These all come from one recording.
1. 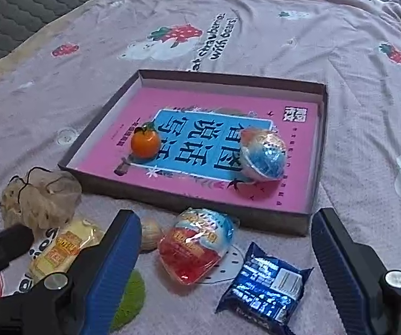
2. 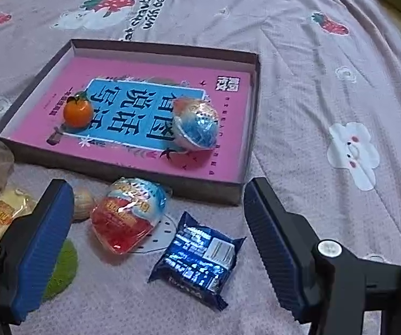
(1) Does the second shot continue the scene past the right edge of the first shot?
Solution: yes
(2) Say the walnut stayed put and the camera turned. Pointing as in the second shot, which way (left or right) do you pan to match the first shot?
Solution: left
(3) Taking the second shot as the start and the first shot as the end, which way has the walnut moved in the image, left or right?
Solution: right
